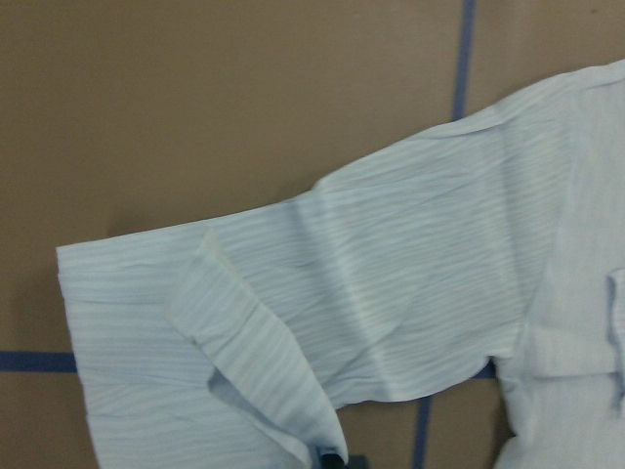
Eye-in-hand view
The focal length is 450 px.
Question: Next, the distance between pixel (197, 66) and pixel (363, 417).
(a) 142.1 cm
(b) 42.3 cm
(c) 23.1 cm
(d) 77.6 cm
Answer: (c) 23.1 cm

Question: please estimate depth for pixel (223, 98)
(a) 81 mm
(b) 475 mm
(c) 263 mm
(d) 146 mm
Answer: (c) 263 mm

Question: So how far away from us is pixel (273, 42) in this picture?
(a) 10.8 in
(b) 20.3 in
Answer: (a) 10.8 in

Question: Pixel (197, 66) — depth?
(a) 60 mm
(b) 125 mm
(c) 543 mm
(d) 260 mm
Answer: (d) 260 mm

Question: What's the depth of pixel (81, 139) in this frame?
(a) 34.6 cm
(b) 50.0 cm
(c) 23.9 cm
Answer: (c) 23.9 cm

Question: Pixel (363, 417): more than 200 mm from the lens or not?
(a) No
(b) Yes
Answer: (b) Yes

